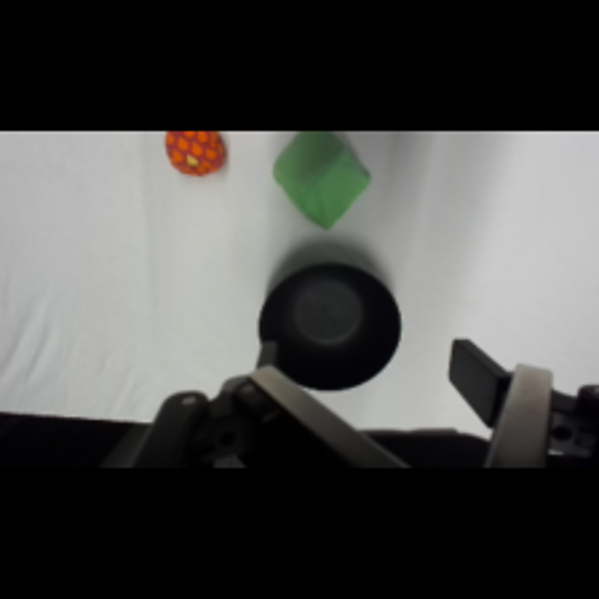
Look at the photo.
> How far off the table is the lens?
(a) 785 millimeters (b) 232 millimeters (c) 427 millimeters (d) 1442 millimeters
c
